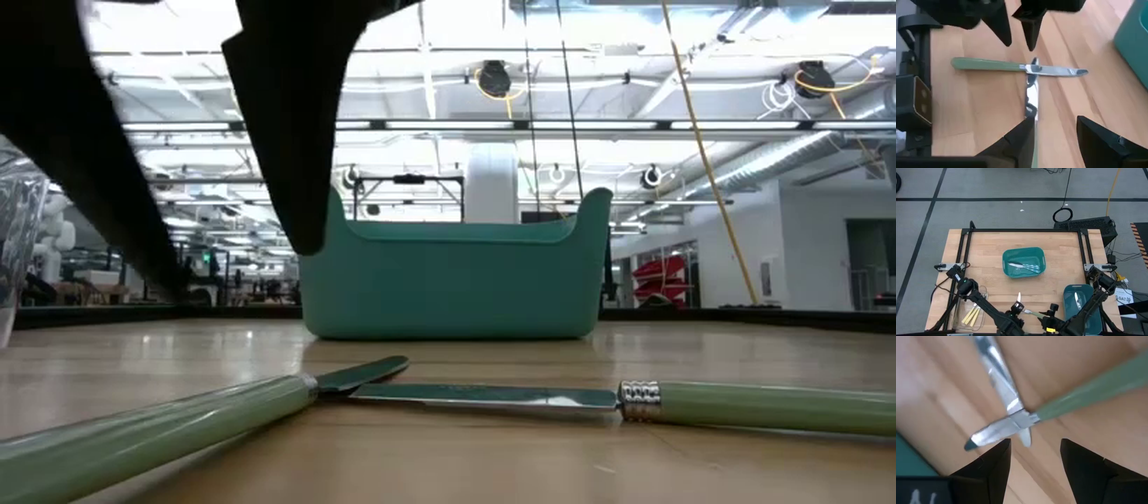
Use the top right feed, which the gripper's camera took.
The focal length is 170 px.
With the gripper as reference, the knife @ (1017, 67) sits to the left.
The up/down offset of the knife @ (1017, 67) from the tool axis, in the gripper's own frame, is 0.003 m up.
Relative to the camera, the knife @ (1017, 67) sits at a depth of 0.256 m.
